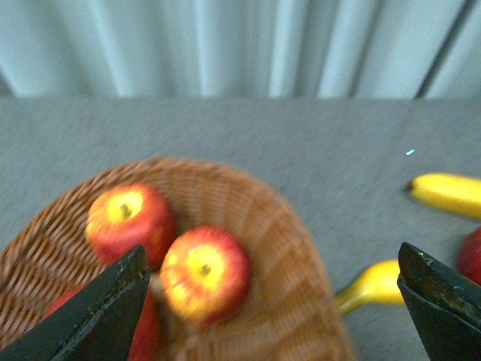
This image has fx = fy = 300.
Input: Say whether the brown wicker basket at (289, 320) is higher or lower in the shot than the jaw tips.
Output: Lower.
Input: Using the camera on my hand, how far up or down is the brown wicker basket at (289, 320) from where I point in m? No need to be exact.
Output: 0.13 m down.
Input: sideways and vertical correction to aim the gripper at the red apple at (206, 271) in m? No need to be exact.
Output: 0.03 m left and 0.08 m down.
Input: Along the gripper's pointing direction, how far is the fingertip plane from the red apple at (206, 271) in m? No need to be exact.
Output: ~0.07 m.
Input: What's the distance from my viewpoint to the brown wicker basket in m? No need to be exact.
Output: ~0.22 m.
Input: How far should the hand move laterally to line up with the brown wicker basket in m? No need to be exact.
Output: 0.03 m right.
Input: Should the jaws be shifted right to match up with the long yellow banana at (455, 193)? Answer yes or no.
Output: Yes.
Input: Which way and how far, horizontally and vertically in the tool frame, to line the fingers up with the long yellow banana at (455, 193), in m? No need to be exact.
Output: 0.22 m right and 0.09 m down.
